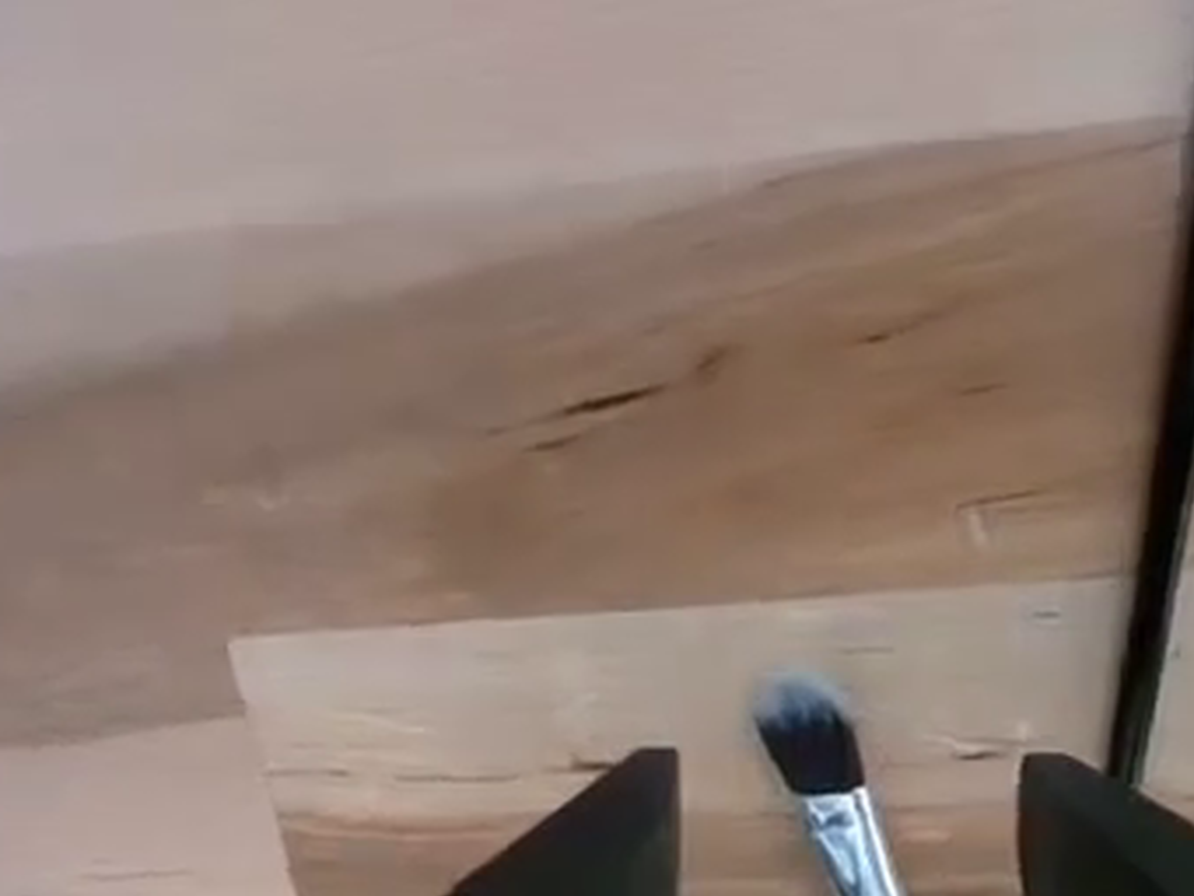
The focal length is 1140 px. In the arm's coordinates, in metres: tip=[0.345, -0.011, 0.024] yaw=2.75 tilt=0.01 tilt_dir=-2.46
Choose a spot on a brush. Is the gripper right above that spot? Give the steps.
Brush: pixel (807, 726)
Where the gripper would land: (830, 735)
Offset right in the image ~ -0.003 m
Offset up in the image ~ 0.001 m
Image right, in the arm's axes = (cos(yaw), sin(yaw)) = (cos(2.75), sin(2.75)) = (-0.924, 0.382)
Image up, in the arm's axes = (-sin(yaw), cos(yaw)) = (-0.382, -0.924)
Move = offset right * image right + offset up * image up = -0.003 * (-0.924, 0.382) + 0.001 * (-0.382, -0.924) = (0.002, -0.002) m
Goal = tip + move = (0.345, -0.011) + (0.002, -0.002) = (0.347, -0.013) m
Length of the move = sqrt(0.002**2 + (-0.002)**2) = 0.003 m
Lined up (within 0.02 m)? 0.003 < 0.02, so yes
